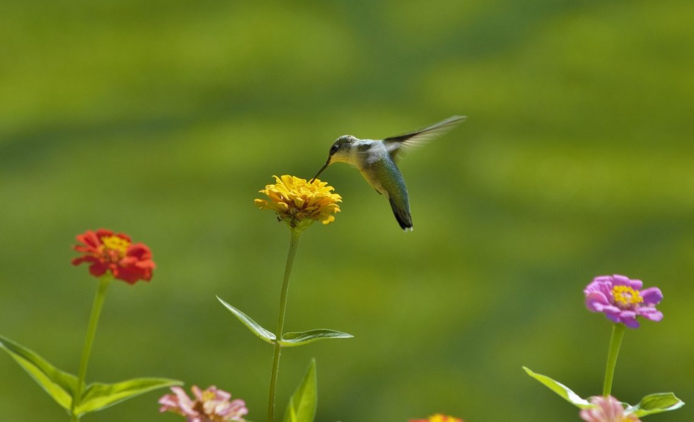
### Estimate the distance from the camera to the green leaf near (118,392).
Approximately 67.0 cm

### I need to know: is the tall flower stalk near (281,320) over 60 cm from the camera?
Yes

### Compute the depth of the surface at (344,148) in camera coordinates.
Approximately 93.9 cm

### How far is it from the tall flower stalk near (281,320) over to the green leaf near (118,392)?
Approximately 9.7 cm

